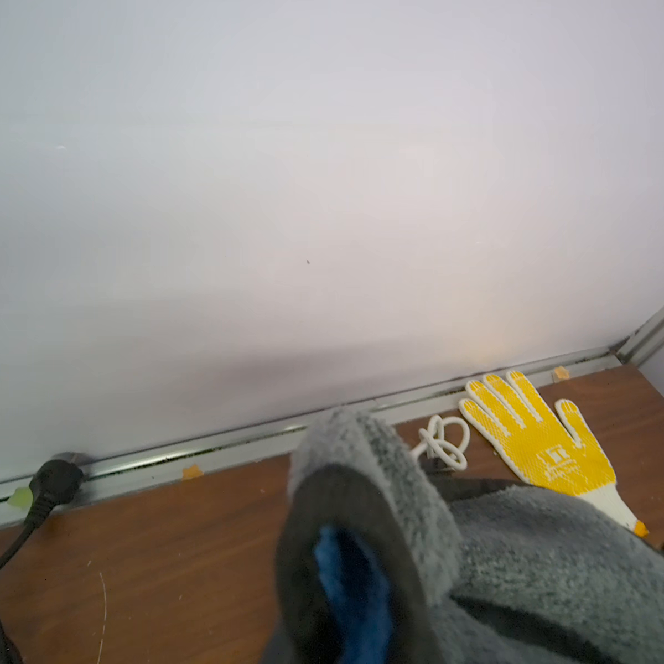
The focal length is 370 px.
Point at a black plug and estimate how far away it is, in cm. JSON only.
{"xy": [60, 476], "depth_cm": 32.6}
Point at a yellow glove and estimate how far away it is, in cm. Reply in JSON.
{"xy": [550, 452], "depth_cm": 42.3}
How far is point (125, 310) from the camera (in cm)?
24.2
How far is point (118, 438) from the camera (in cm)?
33.8
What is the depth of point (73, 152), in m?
0.17
